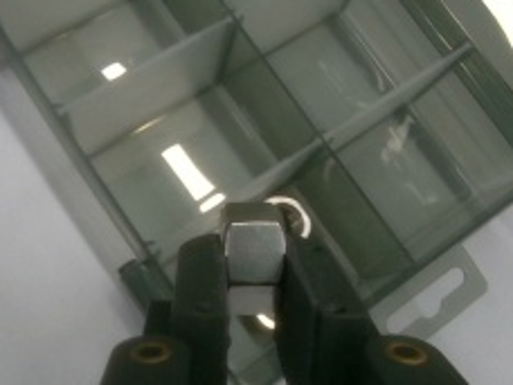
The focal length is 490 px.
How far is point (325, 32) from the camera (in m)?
0.200
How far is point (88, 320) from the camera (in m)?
0.171
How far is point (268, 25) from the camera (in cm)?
17.3
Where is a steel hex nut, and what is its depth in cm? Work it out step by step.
Pixel: (253, 235)
Edge pixels: (223, 244), (284, 244)
Span in pixels = 284 - 223 = 61 px
Physical span ≈ 1.2 cm
Distance from the camera = focal length * physical span / span in pixels = 490 * 1.2 / 61 = 9.6 cm
